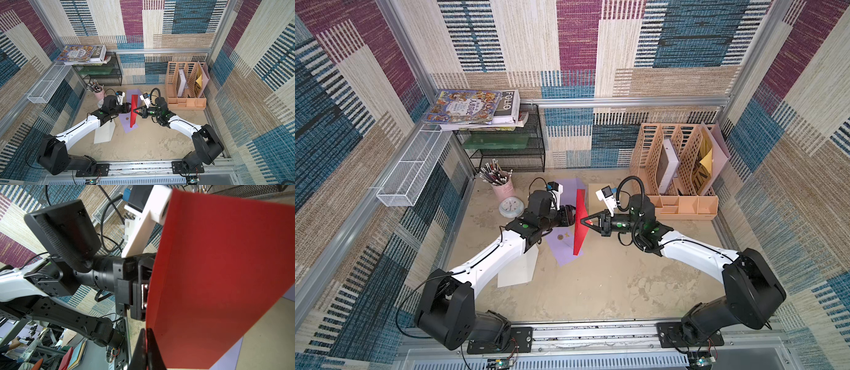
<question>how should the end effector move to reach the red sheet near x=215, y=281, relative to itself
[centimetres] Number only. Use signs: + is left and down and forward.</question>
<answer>(-5.4, -4.9, +0.9)</answer>
